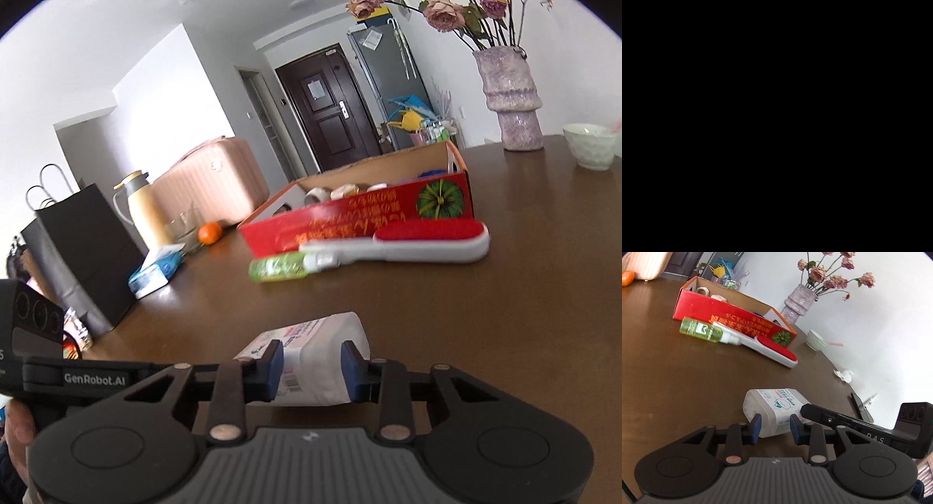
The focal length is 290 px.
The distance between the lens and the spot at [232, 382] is 8 cm.
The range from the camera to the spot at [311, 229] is 38 cm.
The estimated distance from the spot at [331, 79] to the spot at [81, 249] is 464 cm.
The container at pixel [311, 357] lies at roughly 13 cm from the camera.
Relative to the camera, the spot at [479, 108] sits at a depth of 114 cm.
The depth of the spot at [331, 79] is 380 cm.
